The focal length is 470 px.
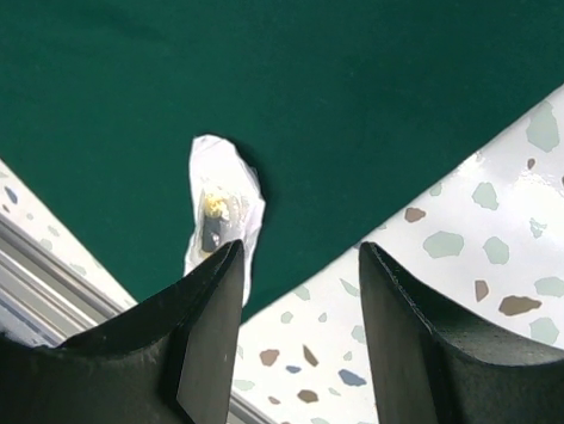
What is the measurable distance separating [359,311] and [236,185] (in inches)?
4.16

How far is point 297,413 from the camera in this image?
0.35m

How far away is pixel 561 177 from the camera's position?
20.5 centimetres

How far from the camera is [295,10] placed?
0.22 meters

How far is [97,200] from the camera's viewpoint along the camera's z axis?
1.096 ft

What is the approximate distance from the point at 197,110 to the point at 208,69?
0.03 m

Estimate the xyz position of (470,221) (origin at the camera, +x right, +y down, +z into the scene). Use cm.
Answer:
(9.5, 0.5, 23.2)

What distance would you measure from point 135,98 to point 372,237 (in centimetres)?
16.1

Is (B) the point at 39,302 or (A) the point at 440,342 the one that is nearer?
(A) the point at 440,342

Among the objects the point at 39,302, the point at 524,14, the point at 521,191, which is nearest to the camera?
the point at 524,14

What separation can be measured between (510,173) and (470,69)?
0.05 meters

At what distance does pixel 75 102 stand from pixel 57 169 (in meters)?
0.06

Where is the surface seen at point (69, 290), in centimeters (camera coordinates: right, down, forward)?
(-17.6, 6.5, 39.9)

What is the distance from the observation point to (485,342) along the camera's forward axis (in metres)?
0.07

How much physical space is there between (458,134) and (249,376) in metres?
0.24

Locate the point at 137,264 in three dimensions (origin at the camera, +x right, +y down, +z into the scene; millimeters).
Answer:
(-104, 38, 346)

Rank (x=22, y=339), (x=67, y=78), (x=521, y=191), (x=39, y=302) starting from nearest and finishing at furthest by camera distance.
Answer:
(x=521, y=191), (x=67, y=78), (x=39, y=302), (x=22, y=339)

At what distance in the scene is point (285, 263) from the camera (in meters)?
0.29

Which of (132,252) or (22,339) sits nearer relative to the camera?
(132,252)

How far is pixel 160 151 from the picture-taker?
29.1 centimetres

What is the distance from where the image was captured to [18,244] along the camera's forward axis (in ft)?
1.32

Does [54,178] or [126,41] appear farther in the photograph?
[54,178]

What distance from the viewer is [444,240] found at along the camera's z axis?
24.2 cm
